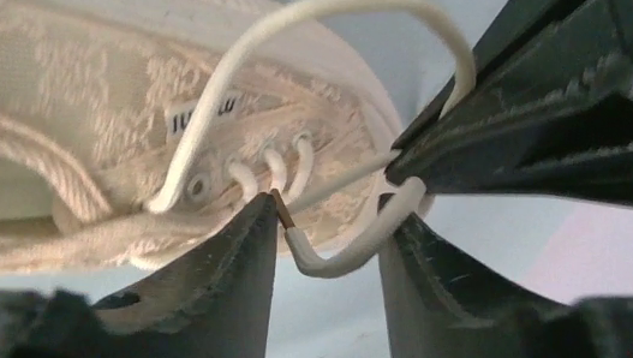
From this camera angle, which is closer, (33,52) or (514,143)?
(33,52)

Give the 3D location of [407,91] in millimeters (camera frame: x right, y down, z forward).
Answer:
(50, -48, 278)

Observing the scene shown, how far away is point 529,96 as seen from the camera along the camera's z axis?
104mm

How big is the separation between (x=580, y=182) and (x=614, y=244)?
0.498 meters

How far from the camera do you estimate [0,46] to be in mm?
98

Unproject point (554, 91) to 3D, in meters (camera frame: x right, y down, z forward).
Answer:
(0.046, -0.017, 0.097)

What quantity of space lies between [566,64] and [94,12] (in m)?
0.104

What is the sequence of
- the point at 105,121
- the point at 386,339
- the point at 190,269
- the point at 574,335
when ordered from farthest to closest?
the point at 386,339 → the point at 105,121 → the point at 190,269 → the point at 574,335

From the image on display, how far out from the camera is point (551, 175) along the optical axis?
133 mm

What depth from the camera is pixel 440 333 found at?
0.067 meters

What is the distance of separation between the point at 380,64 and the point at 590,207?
427 mm

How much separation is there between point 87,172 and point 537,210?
49.0 cm

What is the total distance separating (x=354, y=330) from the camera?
1.495 ft

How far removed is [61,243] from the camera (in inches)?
4.76

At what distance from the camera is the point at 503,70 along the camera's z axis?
0.119 meters

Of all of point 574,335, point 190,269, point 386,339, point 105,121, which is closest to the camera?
point 574,335

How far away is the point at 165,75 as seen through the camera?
0.416 feet

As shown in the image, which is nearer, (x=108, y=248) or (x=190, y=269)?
(x=190, y=269)

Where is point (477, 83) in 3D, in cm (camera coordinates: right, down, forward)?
(4.1, -2.4, 13.0)

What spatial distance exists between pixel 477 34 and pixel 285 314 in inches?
8.78

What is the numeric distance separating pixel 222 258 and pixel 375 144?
0.122 metres

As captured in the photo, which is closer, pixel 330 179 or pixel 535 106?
pixel 535 106

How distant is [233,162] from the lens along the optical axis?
0.158 m
